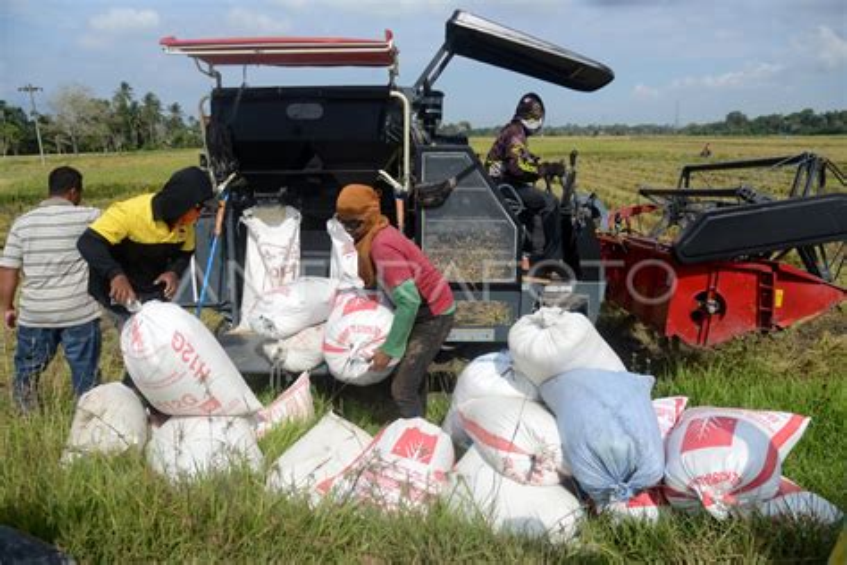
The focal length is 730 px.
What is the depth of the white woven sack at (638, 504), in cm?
269.7
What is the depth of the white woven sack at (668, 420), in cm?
315.8
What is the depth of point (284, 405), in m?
3.670
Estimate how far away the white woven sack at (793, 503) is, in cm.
262.1
